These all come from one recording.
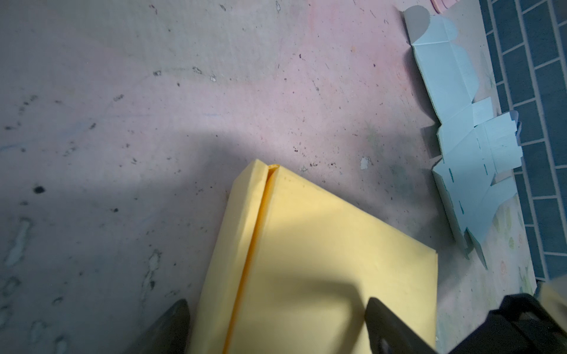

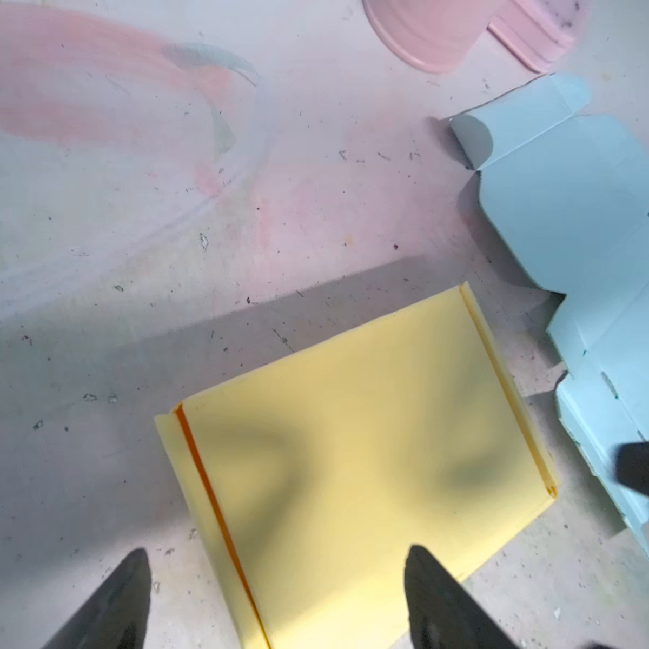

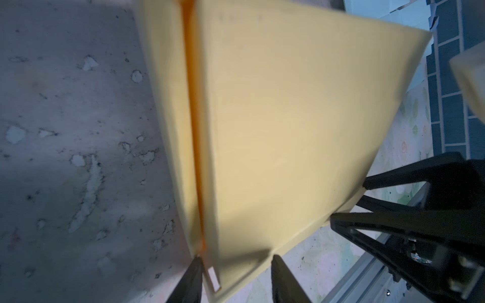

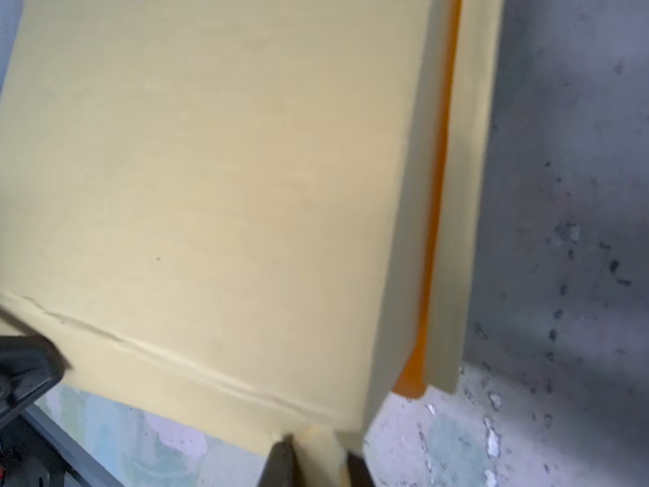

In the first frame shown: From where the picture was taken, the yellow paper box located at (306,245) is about 8.7 cm away.
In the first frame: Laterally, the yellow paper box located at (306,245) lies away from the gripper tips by 1.4 cm right.
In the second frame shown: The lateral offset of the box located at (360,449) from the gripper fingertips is 3.5 cm right.
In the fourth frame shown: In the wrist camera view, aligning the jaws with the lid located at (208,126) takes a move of 2.3 cm left and 6.2 cm up.
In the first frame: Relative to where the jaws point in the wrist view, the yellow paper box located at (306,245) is 2.9 cm up.
